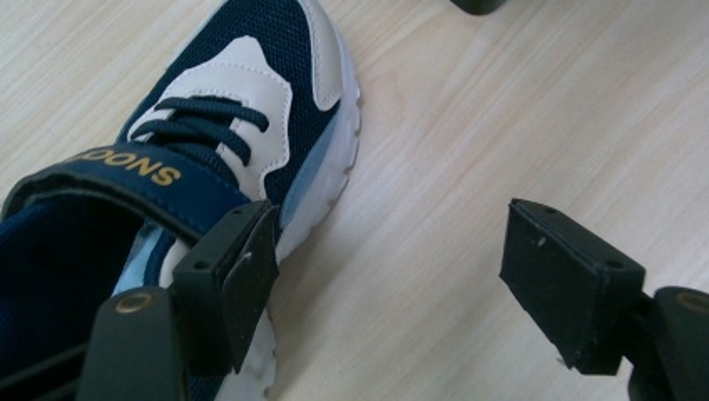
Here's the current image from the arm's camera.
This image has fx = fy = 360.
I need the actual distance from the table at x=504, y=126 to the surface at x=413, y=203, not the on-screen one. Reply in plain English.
It's about 6.0 centimeters.
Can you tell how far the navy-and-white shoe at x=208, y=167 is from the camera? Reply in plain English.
That's 10.5 centimeters.
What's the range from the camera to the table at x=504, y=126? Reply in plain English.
The depth is 18.2 centimeters.
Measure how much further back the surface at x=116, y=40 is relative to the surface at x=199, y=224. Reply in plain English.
About 11.9 centimeters further away.
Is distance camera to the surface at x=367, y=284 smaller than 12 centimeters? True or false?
false
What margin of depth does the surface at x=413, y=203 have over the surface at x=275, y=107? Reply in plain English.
Approximately 4.1 centimeters.
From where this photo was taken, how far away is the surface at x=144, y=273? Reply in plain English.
The surface at x=144, y=273 sits about 8.6 centimeters away.
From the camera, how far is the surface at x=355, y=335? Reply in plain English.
17.4 centimeters, roughly.
